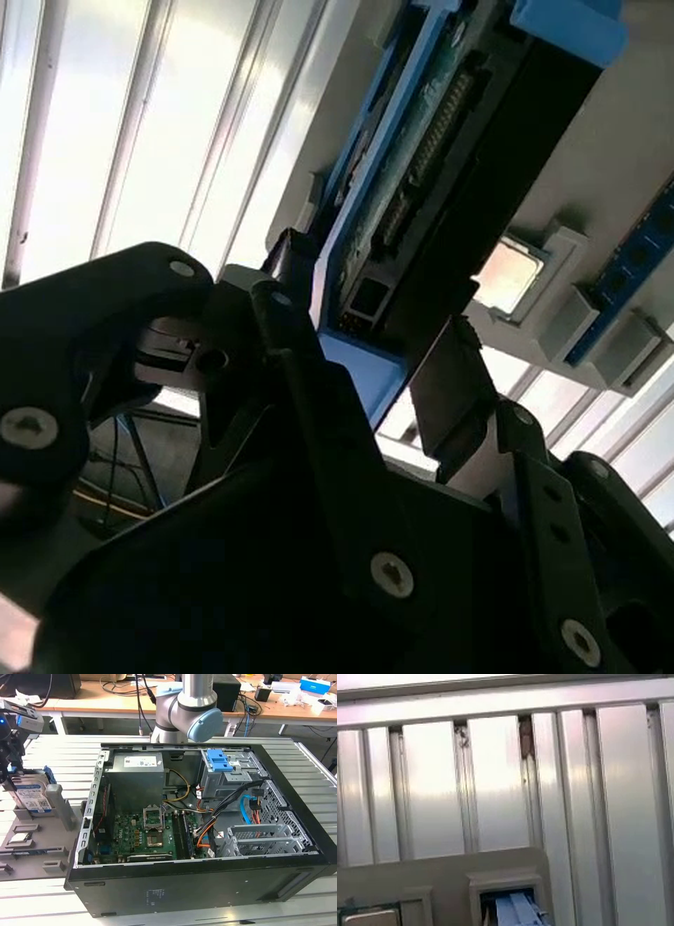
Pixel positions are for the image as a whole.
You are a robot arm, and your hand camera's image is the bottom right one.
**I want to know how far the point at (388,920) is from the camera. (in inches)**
10.1 inches

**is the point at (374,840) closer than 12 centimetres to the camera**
no

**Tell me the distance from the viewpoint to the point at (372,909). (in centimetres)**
25.9 centimetres

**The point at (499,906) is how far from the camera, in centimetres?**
21.9 centimetres

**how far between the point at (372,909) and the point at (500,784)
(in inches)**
4.2 inches

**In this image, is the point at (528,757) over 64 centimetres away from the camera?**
no

